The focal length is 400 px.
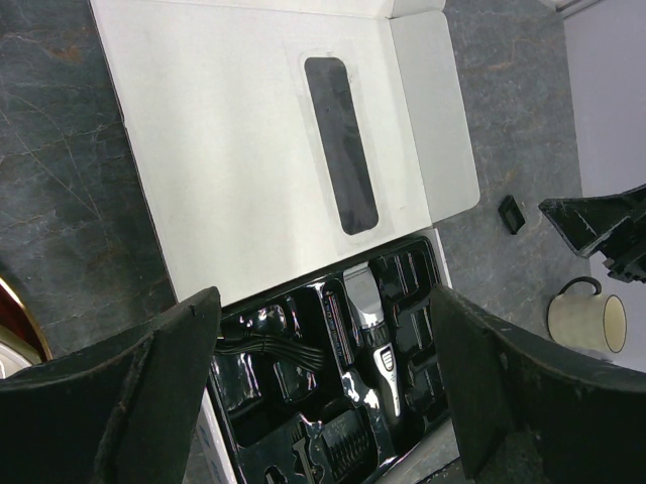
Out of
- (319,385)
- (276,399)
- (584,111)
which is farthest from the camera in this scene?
(584,111)

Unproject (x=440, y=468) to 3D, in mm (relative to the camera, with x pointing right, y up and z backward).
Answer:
(137, -275, -480)

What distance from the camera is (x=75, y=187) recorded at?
279 millimetres

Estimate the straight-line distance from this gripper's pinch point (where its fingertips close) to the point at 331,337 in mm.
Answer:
201

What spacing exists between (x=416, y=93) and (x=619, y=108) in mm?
606

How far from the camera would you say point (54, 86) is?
0.275 meters

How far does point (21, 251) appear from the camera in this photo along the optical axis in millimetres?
259

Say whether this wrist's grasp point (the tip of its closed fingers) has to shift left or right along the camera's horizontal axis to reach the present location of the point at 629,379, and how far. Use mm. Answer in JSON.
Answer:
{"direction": "right", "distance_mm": 50}

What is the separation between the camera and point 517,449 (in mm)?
80

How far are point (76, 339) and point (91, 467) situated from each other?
0.244 m

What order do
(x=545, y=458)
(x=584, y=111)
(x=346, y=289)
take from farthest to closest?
1. (x=584, y=111)
2. (x=346, y=289)
3. (x=545, y=458)

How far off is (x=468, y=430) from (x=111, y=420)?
8.8 cm

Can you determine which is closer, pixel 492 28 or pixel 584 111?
pixel 492 28

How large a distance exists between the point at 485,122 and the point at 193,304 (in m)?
0.577

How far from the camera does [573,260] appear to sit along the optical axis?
731 mm

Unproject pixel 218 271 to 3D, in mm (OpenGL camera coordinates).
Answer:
(-76, -19, -272)

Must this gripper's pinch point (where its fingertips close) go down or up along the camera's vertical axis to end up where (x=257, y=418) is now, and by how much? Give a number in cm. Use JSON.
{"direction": "down", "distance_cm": 11.5}

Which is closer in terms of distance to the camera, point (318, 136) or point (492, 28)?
point (318, 136)

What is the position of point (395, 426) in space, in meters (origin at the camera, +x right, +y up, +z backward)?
(0.063, -0.174, -0.376)

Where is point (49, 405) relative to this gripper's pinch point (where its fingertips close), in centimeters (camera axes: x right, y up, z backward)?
(-3.9, -0.5, 9.2)

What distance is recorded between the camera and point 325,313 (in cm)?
33.9

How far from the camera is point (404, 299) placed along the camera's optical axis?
398 mm

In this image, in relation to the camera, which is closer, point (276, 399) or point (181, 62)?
point (181, 62)

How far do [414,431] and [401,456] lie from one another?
1.11 inches

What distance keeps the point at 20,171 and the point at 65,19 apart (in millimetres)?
116

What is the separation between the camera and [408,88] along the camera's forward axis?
0.383 m

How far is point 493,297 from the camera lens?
568 mm
